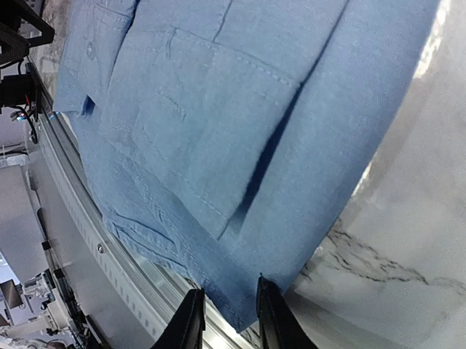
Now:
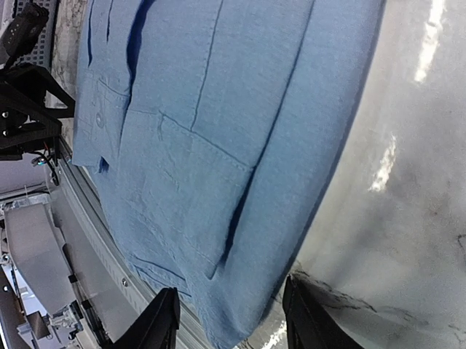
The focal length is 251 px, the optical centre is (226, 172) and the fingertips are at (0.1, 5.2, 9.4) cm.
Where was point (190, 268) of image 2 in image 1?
[187, 227]
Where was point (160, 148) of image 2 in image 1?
[166, 69]
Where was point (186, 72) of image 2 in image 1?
out of view
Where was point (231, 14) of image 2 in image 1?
out of view
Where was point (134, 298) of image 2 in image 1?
[109, 267]
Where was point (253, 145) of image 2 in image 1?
[304, 54]
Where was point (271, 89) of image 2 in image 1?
out of view
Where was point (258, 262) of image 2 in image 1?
[301, 211]
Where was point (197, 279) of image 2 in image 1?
[197, 241]
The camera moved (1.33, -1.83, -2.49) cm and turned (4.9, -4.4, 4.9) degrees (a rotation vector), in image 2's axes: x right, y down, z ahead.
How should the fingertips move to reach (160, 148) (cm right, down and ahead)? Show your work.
Same point in image 1: (166, 69)
Lens distortion: too large to triangulate
Depth: about 12.0 cm
Right of the camera: about -3.3 cm
Down from the camera: about -1.2 cm
Offset = (right, down, depth) - fingertips = (-3.3, -1.2, 12.0) - (0.1, 5.2, 9.4) = (-3.4, -6.4, 2.6) cm
Between the fingers? no
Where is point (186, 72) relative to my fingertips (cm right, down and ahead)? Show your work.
Same point in image 1: out of view, so can't triangulate
Depth: about 9.9 cm
Right of the camera: about -1.7 cm
Down from the camera: about -4.2 cm
Offset = (right, down, depth) - fingertips = (-1.7, -4.2, 9.9) - (0.1, 5.2, 9.4) = (-1.8, -9.4, 0.5) cm
Between the fingers? no
